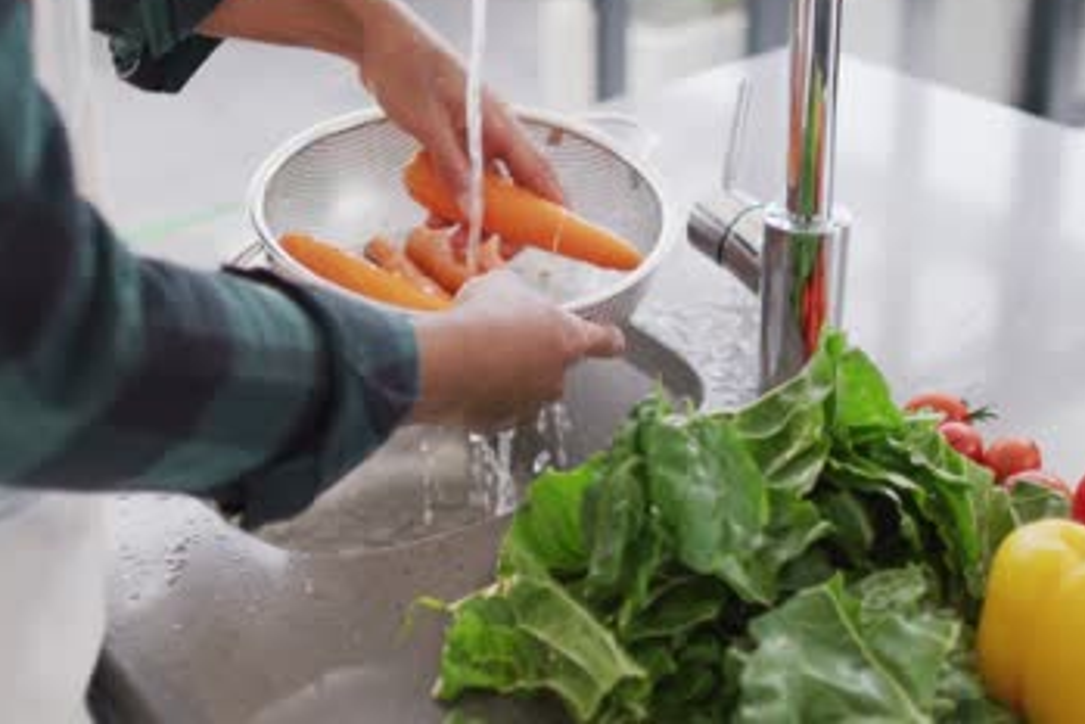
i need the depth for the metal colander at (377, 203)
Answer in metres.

1.618 m.

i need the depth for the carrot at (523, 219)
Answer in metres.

1.545 m.

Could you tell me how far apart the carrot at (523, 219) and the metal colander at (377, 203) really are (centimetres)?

11.4 cm.

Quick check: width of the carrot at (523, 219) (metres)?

0.029 m.

